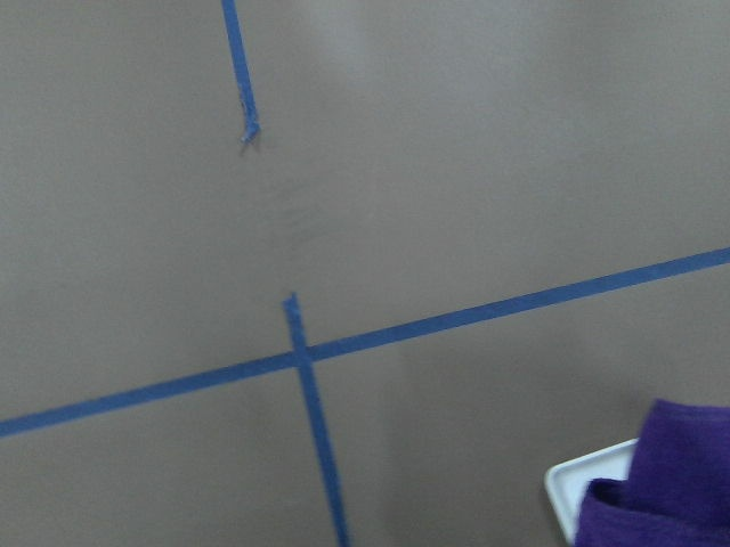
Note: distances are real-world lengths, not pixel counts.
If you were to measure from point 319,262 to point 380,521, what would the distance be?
173 mm

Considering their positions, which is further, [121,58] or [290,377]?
[121,58]

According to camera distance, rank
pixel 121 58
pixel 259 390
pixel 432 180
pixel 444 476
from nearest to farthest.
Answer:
pixel 444 476
pixel 259 390
pixel 432 180
pixel 121 58

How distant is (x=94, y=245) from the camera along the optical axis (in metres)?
0.391

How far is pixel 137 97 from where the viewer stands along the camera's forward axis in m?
0.420

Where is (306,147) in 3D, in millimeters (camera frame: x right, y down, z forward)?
(-44, -97, 397)

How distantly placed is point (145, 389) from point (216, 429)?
0.057 m

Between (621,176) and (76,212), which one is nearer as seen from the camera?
(621,176)

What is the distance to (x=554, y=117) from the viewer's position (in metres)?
0.388

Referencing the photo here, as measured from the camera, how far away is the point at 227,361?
36.1 centimetres

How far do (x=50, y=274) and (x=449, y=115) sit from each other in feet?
1.040

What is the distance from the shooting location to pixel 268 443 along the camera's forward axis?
34.6 cm

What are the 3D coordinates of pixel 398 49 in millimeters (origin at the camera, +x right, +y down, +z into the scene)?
(26, -177, 413)

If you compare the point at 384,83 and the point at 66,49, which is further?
the point at 66,49

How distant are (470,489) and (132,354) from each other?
243 millimetres

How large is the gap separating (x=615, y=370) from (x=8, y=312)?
0.423 metres

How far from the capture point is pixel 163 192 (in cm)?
39.7

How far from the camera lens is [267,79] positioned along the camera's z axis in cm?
41.5

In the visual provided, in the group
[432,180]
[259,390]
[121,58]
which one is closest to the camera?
[259,390]

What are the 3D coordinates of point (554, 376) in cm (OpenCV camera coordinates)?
(12.2, 6.5, 34.2)

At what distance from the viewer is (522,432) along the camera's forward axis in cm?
33.5

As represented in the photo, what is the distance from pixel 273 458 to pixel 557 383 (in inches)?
7.45

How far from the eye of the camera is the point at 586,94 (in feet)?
1.283
